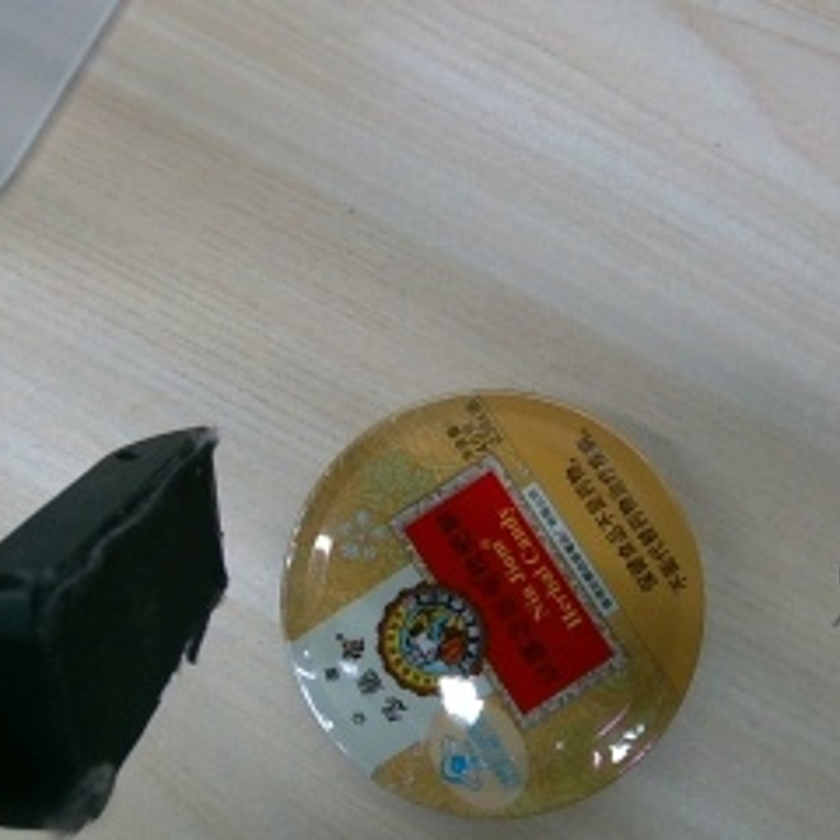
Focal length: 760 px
The gold round tin measures 7.1 centimetres across.
The camera sees the gold round tin at a depth of 12.8 centimetres.
